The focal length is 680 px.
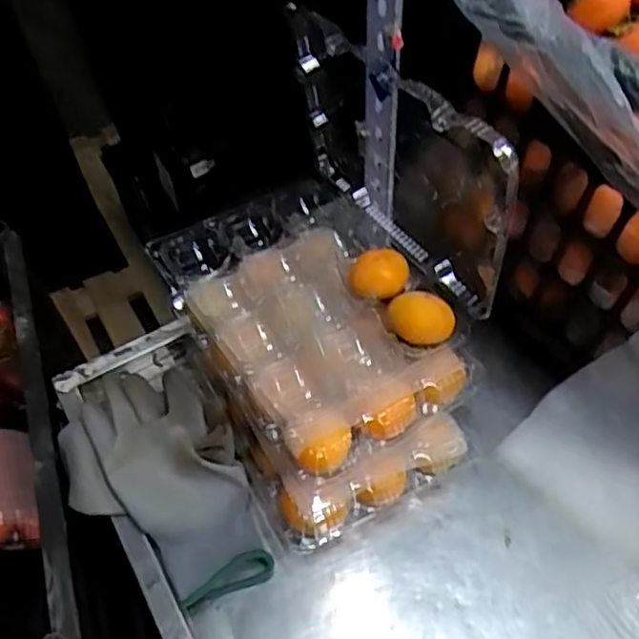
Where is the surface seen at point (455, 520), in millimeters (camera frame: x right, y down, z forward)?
(108, 159, 539)

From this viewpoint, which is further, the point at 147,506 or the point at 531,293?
the point at 531,293

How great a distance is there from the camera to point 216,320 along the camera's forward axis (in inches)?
20.75

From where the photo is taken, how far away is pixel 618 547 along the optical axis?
1.695 ft

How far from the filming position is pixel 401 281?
1.721 ft

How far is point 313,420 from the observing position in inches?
18.77

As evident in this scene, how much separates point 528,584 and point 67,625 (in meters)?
0.328

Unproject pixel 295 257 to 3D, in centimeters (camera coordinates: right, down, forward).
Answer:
(-2.1, -5.3, 57.5)

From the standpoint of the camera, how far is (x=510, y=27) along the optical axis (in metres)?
0.400

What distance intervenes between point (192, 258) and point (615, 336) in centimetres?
35.2

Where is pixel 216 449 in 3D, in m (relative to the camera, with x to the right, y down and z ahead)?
(-0.080, 0.101, 0.527)

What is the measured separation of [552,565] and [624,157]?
0.305 m

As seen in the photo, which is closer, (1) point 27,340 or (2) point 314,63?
(2) point 314,63

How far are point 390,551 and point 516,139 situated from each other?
328 millimetres

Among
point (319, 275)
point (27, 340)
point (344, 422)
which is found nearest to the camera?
point (344, 422)

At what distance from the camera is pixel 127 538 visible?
1.696 feet

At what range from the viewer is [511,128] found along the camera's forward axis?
1.665 feet

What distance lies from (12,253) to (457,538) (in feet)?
1.636

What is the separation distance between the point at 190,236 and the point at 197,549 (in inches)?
9.90

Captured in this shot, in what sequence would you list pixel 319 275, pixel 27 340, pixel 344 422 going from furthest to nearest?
pixel 27 340
pixel 319 275
pixel 344 422

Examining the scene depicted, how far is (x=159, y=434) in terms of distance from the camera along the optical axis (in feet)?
1.794

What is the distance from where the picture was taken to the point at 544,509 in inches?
21.39
